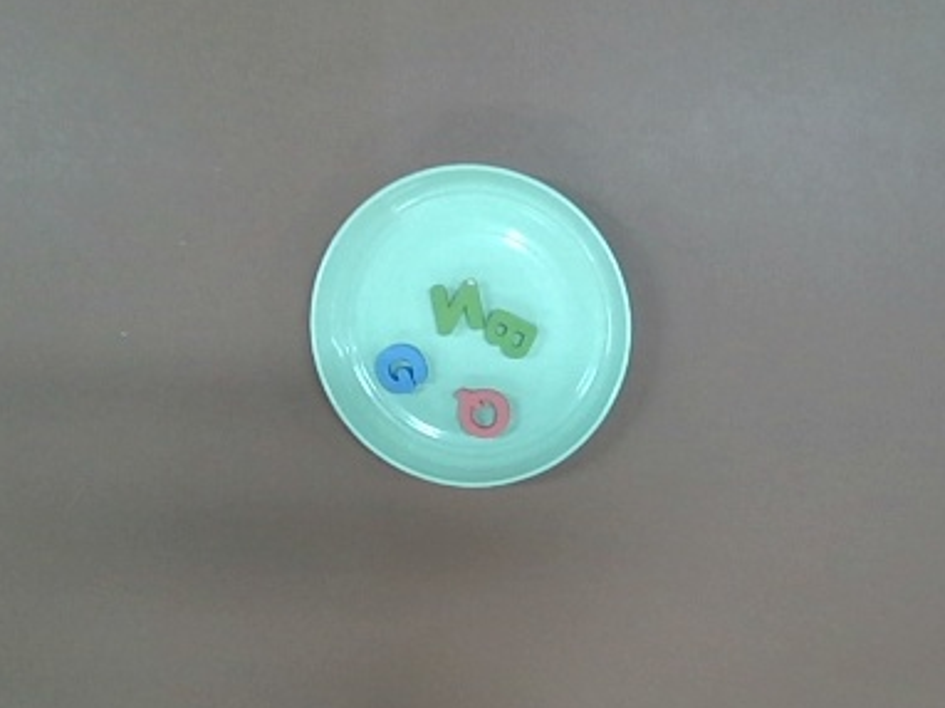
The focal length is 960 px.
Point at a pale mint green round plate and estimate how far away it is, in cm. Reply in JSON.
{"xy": [473, 298], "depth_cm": 60.7}
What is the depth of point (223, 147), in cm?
59.4
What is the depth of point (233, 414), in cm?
63.1
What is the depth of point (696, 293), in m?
0.605
